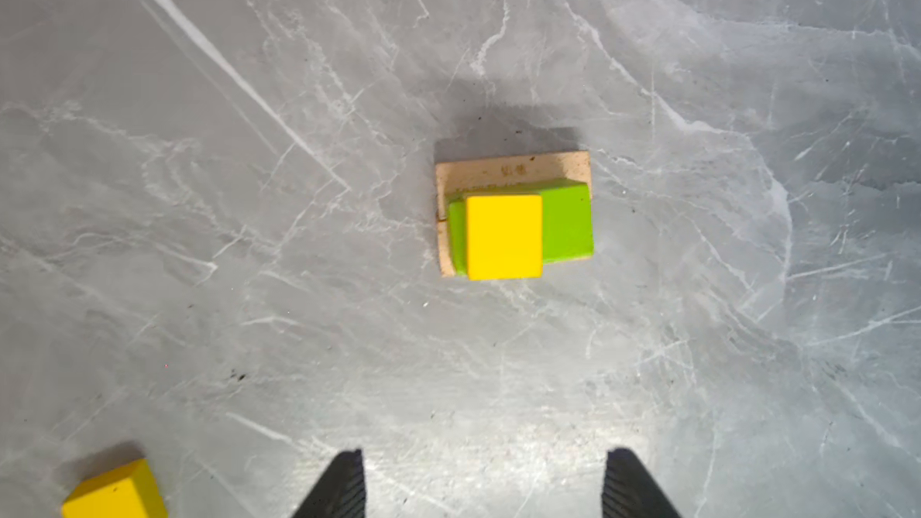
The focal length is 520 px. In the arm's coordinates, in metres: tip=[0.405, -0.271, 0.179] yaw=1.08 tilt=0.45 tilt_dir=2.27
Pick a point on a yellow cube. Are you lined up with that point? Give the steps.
Yellow cube: pixel (114, 510)
Where the gripper would land: (421, 277)
Error right in the picture ≈ -0.135 m
Error up in the picture ≈ -0.088 m
Picture right, in the arm's axes = (cos(yaw), sin(yaw)) = (cos(1.08), sin(1.08)) = (0.471, 0.882)
Picture up, in the arm's axes = (-sin(yaw), cos(yaw)) = (-0.882, 0.471)
Move = error right × picture right + error up × picture up = -0.135 × (0.471, 0.882) + (-0.088) × (-0.882, 0.471) = (0.014, -0.161) m
New position = tip + move = (0.405, -0.271) + (0.014, -0.161) = (0.419, -0.432) m
Length of the move = √(0.014² + (-0.161)²) = 0.162 m
Lined up (within 0.02 m)? 0.162 ≥ 0.02, so no
